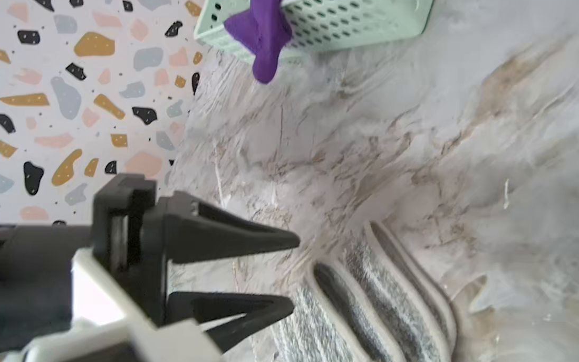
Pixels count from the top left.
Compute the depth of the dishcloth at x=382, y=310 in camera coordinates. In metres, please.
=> 0.221 metres or so.
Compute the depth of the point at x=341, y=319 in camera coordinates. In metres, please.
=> 0.243 metres or so.
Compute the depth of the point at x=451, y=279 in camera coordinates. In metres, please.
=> 0.201 metres or so.
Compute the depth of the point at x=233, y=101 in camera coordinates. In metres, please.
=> 0.556 metres or so.
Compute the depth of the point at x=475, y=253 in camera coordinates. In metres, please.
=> 0.193 metres or so.
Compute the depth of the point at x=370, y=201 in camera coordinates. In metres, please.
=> 0.275 metres or so.
